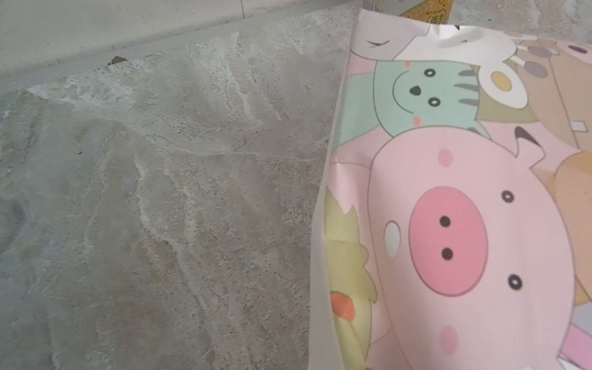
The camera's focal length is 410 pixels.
Range to the point at x=578, y=2?
(A) 14.8 inches
(B) 4.0 inches
(C) 2.1 inches
(D) 7.7 inches
=> (A)
Could you work out the distance between the point at x=420, y=200 and the point at x=74, y=2?
(A) 7.0 inches
(B) 23.9 inches
(C) 44.3 inches
(D) 12.9 inches
=> (D)
Camera distance of the point at x=157, y=187?
(A) 5.5 inches
(B) 11.3 inches
(C) 47.1 inches
(D) 23.1 inches
=> (B)
distance from camera to the point at x=21, y=209?
(A) 11.2 inches
(B) 21.2 inches
=> (A)
Checking: how far is the point at x=74, y=2 from my camera right now?
(A) 101.5 inches
(B) 13.6 inches
(C) 51.9 inches
(D) 26.5 inches
=> (B)
Let me know the depth of the point at x=583, y=320.
(A) 3.3 inches
(B) 6.1 inches
=> (A)
Give me the range from the camera to the point at x=420, y=200.
(A) 4.3 inches
(B) 8.7 inches
=> (A)
